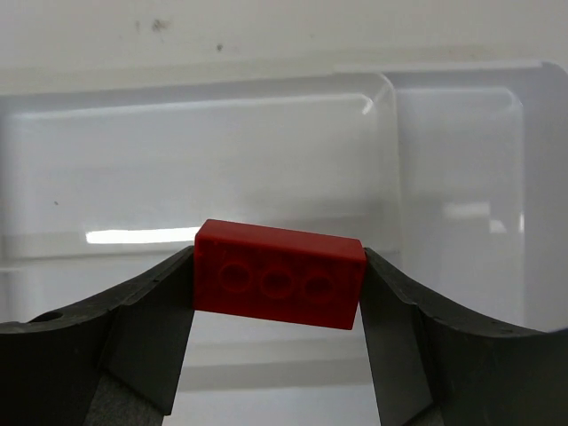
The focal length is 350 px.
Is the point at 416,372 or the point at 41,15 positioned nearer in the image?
the point at 416,372

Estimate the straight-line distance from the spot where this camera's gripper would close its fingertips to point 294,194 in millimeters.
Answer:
88

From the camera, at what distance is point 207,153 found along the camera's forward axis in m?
0.23

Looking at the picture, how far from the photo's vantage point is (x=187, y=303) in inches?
5.02

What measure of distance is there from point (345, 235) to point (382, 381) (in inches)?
5.23

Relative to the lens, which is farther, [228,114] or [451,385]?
[228,114]

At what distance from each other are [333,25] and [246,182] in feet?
0.39

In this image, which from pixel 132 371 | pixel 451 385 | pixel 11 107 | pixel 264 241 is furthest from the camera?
pixel 11 107

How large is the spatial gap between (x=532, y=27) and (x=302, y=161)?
0.18 meters

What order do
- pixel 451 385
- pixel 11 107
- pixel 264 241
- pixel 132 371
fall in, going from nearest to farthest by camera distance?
pixel 451 385 → pixel 132 371 → pixel 264 241 → pixel 11 107

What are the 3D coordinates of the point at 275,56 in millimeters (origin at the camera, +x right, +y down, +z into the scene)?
(-11, -103, 232)

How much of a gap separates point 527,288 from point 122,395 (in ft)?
0.83

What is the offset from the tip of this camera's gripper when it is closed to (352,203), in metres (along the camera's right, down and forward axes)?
(0.046, -0.024, 0.083)

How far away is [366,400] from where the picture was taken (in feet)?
0.78

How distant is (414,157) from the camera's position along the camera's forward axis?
23.2cm

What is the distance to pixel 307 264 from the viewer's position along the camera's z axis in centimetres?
12.7

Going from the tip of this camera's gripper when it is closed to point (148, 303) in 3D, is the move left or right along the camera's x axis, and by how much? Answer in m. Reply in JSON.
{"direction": "left", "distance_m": 0.033}

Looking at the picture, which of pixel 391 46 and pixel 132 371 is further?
pixel 391 46

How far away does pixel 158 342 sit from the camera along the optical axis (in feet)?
0.33

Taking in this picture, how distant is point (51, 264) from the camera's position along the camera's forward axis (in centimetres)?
23.4

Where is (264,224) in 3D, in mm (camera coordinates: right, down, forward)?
(-18, 9, 232)

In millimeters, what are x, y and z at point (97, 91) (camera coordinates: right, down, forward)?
(-130, -79, 231)

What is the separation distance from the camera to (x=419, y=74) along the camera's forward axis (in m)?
0.23

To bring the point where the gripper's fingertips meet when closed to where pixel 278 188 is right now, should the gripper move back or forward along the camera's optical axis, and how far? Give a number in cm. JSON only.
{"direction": "forward", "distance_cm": 8.3}

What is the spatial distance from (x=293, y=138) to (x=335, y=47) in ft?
0.22

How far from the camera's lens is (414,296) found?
0.09 m

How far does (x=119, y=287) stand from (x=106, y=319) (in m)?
0.02
